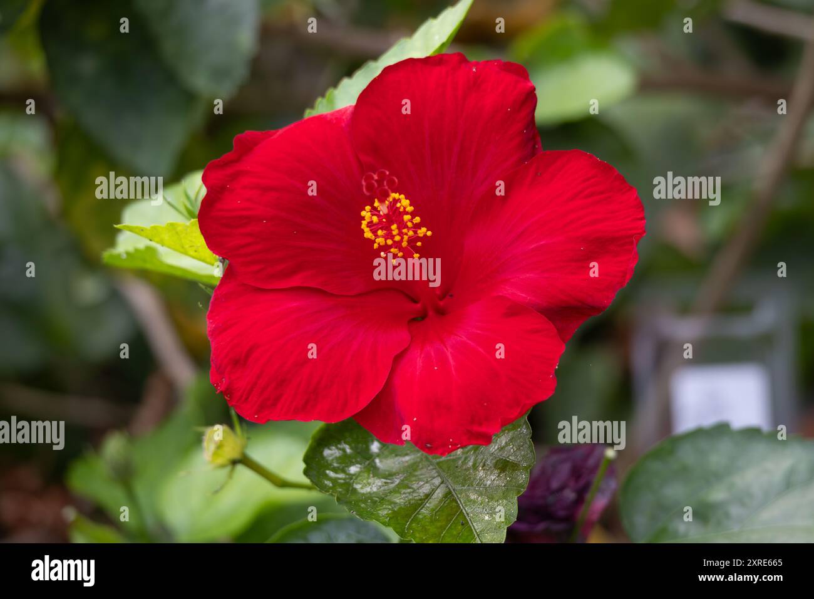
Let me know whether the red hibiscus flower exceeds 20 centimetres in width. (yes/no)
no
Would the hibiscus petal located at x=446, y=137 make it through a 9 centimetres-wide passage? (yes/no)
yes
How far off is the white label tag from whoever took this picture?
about 56 centimetres
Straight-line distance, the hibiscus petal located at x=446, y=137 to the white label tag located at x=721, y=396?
about 30 centimetres
